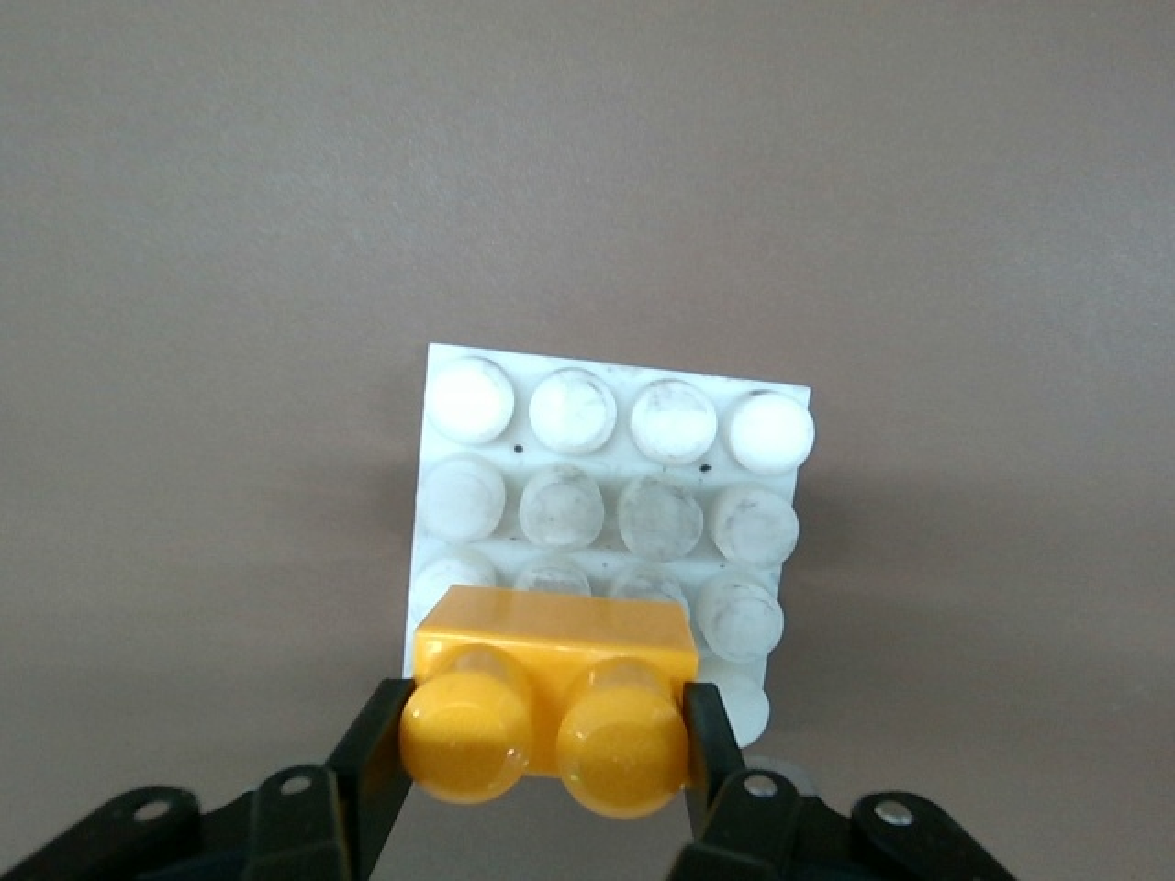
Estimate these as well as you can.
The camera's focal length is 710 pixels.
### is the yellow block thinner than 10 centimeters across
Yes.

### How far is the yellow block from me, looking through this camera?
Looks like 15.1 centimeters.

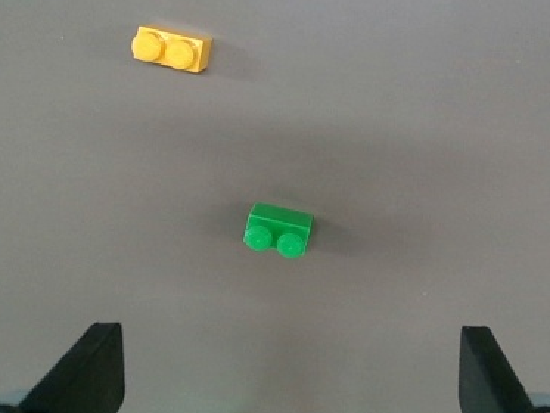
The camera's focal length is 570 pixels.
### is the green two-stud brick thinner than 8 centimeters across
Yes.

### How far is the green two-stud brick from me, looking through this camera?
Looks like 56.4 centimeters.

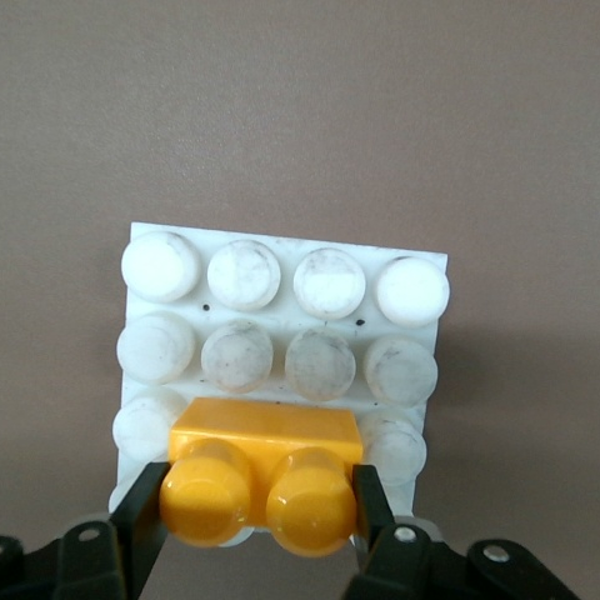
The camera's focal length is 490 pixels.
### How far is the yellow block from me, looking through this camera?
Looks like 15.1 centimeters.

